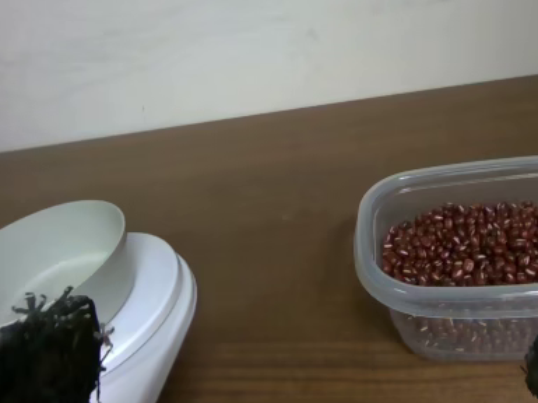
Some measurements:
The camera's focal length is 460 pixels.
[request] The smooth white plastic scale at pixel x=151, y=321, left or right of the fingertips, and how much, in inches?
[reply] That's 4.3 in left.
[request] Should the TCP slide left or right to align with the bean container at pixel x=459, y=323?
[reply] The answer is right.
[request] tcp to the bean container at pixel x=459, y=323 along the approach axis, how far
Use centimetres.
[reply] 10.8 cm.
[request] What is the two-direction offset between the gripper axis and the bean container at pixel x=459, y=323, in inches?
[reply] Move 2.8 in right and 4.2 in down.
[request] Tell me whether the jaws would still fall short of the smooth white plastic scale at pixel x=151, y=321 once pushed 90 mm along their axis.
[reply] yes
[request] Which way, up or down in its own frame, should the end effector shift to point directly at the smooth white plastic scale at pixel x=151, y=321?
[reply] It's down.
